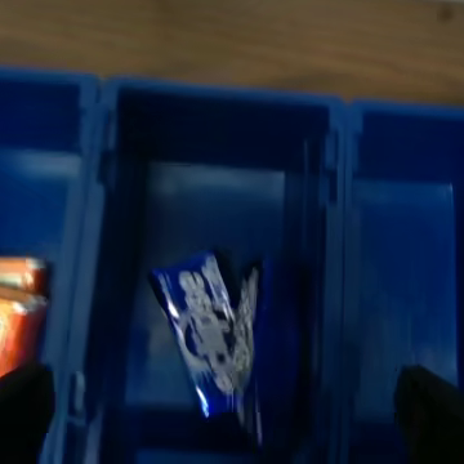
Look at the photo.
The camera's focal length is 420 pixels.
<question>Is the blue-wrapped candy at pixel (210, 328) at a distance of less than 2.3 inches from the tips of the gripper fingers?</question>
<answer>No</answer>
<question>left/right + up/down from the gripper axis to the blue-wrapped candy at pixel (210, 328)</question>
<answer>0.4 inches to the left and 2.5 inches down</answer>
